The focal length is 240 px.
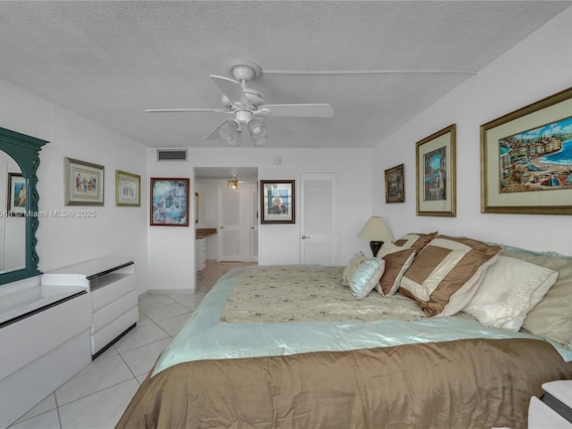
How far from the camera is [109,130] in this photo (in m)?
3.17

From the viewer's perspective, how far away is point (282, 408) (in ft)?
3.39

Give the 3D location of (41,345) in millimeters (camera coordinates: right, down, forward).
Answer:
(-1757, 946, 1769)

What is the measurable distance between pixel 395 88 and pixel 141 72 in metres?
2.04

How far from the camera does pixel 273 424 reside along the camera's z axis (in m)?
1.03

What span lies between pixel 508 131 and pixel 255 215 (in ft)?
18.5

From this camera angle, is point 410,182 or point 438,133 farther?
point 410,182

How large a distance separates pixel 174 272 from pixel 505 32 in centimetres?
462

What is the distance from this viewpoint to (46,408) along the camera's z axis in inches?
68.7

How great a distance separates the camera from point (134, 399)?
104cm

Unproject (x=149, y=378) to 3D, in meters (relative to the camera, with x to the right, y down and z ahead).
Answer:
(-0.63, 0.76, 1.13)

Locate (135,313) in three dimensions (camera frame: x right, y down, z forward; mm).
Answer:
(-1765, 1163, 2870)

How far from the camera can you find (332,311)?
157cm

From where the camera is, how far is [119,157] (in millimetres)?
3386

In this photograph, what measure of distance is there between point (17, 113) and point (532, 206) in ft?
13.0

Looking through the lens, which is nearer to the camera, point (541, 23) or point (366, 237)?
point (541, 23)

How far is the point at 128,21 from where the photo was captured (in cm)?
136

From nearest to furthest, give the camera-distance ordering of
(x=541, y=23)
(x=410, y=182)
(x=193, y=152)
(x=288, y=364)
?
(x=288, y=364) → (x=541, y=23) → (x=410, y=182) → (x=193, y=152)

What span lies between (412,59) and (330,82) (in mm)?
585

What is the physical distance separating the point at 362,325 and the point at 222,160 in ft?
11.3

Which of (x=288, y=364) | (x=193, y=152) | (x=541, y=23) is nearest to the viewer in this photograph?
(x=288, y=364)

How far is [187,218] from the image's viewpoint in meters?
4.10

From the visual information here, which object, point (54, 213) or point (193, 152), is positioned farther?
point (193, 152)
